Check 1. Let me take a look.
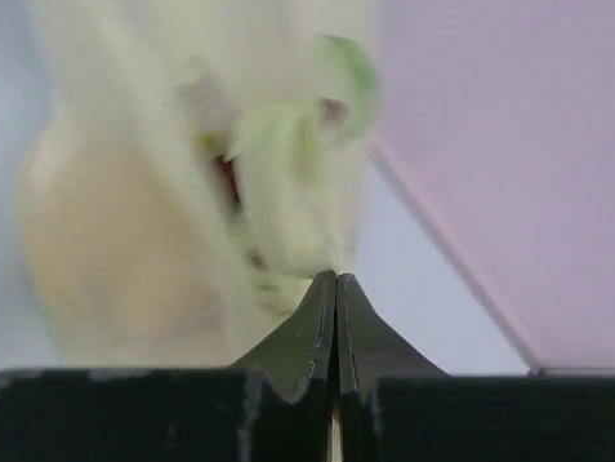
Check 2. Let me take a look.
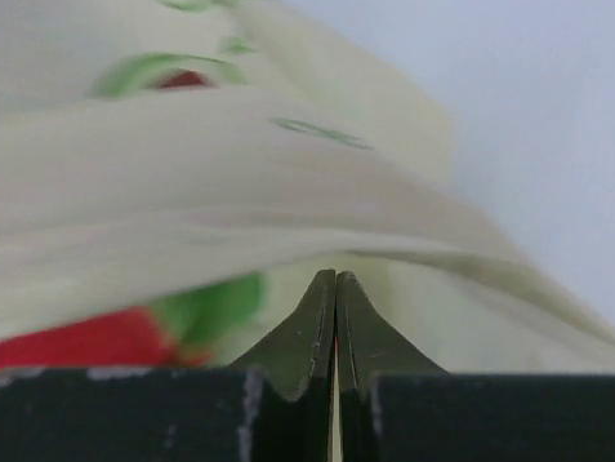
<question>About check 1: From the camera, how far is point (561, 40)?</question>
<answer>35.9 centimetres</answer>
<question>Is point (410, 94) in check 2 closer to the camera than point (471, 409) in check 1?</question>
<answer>no</answer>
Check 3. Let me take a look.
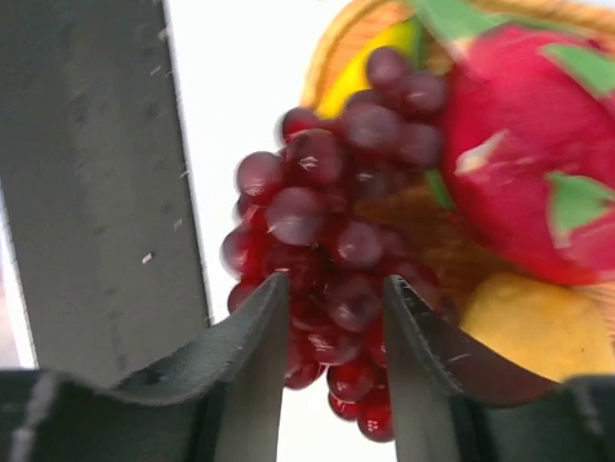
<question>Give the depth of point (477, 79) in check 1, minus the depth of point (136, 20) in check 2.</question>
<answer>17.8 centimetres</answer>
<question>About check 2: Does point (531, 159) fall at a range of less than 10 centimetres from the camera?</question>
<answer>no</answer>
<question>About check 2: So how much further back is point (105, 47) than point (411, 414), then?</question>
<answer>19.6 centimetres</answer>
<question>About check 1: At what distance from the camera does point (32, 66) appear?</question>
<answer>34.8 centimetres</answer>
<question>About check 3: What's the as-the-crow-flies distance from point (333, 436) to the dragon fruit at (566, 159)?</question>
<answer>21.8 centimetres</answer>
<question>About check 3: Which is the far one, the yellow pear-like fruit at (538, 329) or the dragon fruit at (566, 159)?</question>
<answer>the yellow pear-like fruit</answer>
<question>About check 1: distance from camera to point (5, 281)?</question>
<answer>30.9 centimetres</answer>
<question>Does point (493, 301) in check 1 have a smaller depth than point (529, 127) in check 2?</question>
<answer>no</answer>
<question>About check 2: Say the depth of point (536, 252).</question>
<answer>22.0 centimetres</answer>
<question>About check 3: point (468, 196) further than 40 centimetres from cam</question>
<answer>no</answer>
